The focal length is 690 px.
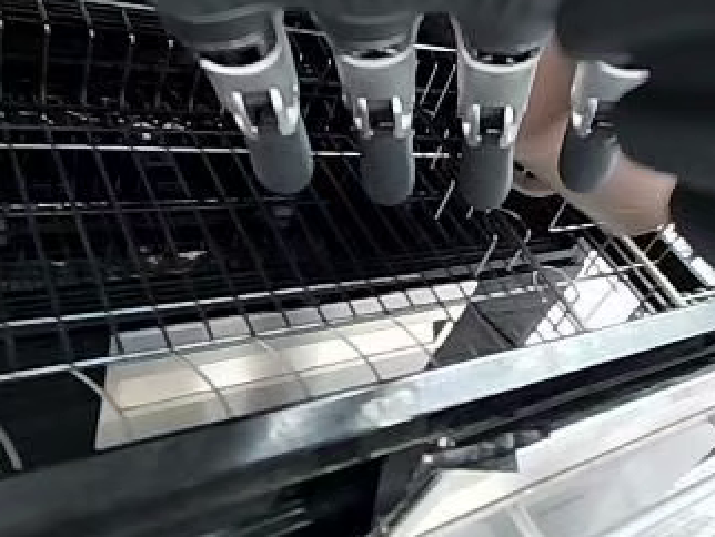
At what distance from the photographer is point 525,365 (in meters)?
0.210

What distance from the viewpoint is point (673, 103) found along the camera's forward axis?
2.61 inches

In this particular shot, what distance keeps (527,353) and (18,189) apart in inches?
11.81

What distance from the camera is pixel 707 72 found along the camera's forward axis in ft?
0.201

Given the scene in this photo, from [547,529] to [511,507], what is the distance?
0.039 meters

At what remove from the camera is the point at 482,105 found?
0.155 metres

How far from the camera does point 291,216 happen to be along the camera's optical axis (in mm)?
471

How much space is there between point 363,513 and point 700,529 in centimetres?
83.9

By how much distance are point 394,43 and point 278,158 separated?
0.042 meters

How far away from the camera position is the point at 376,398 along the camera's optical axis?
191 mm

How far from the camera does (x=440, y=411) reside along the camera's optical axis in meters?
0.196

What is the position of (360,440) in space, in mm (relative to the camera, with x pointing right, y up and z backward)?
(1, -45, -184)

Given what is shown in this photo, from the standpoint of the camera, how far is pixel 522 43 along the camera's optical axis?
12.3 cm

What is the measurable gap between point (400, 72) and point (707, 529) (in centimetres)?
96.9

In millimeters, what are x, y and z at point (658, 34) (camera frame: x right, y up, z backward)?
(29, 23, -63)

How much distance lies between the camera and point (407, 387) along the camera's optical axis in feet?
0.640

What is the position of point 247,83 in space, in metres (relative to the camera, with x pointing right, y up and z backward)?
(-0.020, 0.036, -0.140)

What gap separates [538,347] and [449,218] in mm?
348
